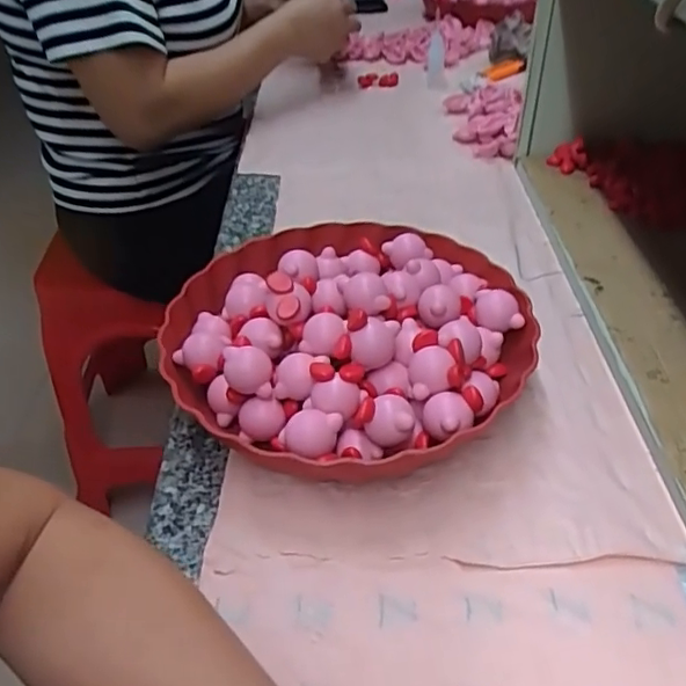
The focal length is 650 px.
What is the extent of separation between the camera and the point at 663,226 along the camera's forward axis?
1.892 feet

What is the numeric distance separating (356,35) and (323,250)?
2.109 ft

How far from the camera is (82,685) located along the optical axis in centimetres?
26.6

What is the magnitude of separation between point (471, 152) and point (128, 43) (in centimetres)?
38.7

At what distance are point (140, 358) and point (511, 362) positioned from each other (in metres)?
1.286

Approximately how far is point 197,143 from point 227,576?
69.0cm

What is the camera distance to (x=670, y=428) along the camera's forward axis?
0.407 metres

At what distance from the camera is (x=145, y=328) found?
1042mm

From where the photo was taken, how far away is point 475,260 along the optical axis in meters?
0.496

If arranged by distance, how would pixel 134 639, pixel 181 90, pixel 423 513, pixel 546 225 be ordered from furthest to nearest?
pixel 181 90 → pixel 546 225 → pixel 423 513 → pixel 134 639

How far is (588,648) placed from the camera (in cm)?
31.8

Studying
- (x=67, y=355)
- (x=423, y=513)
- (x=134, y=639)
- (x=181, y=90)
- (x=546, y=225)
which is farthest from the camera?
(x=67, y=355)

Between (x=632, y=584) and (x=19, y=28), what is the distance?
2.549 ft

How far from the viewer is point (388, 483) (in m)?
0.394

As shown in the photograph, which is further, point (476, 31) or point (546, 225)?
point (476, 31)

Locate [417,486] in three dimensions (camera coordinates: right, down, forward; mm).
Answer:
(45, 86, 393)

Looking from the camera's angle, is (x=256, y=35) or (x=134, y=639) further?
(x=256, y=35)

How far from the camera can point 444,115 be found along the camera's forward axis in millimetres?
863

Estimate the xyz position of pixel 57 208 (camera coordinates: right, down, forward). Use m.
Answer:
(-0.389, -0.184, 0.894)

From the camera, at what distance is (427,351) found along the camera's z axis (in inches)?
15.70

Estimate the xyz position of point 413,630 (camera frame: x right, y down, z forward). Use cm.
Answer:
(3.5, 14.3, 32.4)

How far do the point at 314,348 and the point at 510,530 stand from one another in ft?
0.515

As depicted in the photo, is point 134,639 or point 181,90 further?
point 181,90
